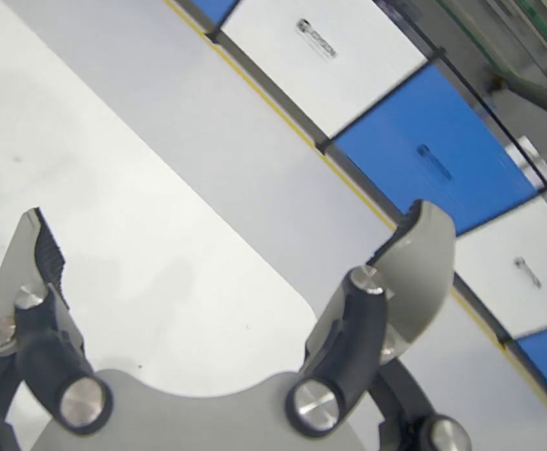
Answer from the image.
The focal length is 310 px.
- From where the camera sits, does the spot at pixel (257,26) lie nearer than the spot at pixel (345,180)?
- Yes.
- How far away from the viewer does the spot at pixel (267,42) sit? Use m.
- 2.52 m.
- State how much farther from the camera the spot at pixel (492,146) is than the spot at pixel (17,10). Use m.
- 1.50 m.
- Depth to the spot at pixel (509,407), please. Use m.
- 2.97 m.
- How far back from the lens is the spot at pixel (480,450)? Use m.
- 2.20 m.
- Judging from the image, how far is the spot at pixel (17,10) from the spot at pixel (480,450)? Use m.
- 3.68 m.
